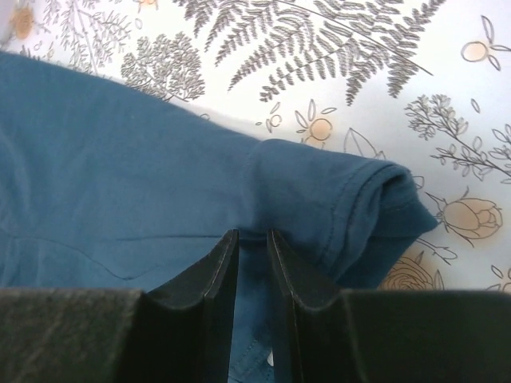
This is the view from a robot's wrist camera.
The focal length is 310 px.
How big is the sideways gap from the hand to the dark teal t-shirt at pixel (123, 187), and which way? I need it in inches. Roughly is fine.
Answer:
About 3 in left.
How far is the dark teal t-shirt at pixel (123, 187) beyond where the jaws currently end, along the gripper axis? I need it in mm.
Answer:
49 mm from the fingertips.
